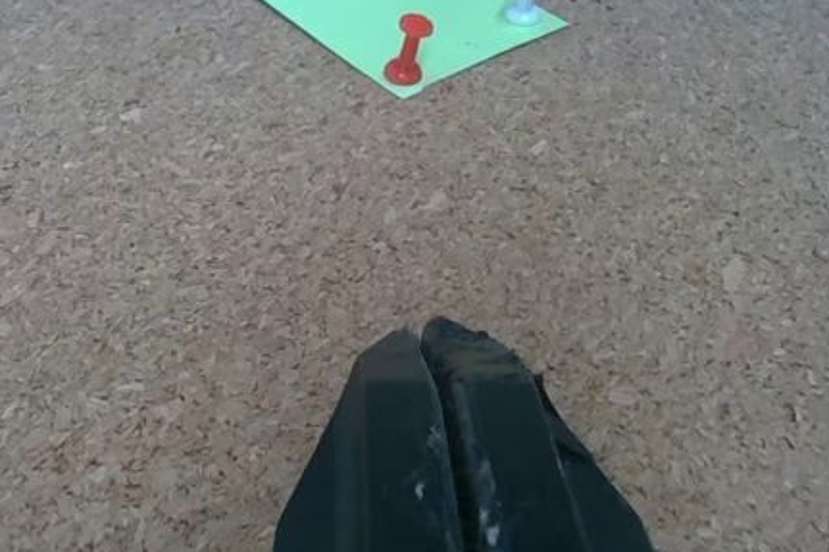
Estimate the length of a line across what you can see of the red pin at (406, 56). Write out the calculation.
Physical size: about 1.4 cm
Endpoints: (400, 85), (417, 14)
Size in the image = sqrt((417 - 400)^2 + (85 - 14)^2) = 73 px
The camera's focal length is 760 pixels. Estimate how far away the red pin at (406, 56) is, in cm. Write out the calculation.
Distance = focal length * physical size / size in the image = 760 * 1.4 / 73 = 14.6 cm
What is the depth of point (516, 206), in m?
0.129
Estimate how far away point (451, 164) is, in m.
0.136
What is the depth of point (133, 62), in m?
0.155
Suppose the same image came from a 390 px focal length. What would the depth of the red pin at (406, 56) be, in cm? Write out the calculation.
Distance = focal length * physical size / size in the image = 390 * 1.4 / 73 = 7.5 cm
